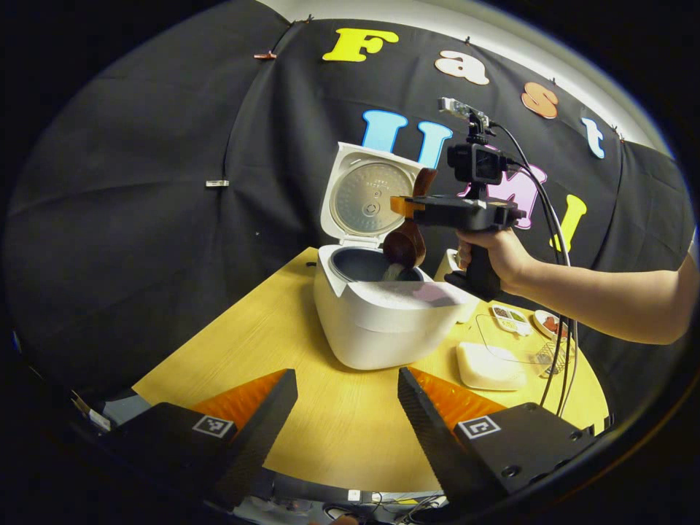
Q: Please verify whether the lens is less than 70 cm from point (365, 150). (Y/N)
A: Y
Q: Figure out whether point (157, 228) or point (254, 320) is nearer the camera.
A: Going with point (254, 320).
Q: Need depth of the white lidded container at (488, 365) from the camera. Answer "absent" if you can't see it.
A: About 37.7 cm from the camera.
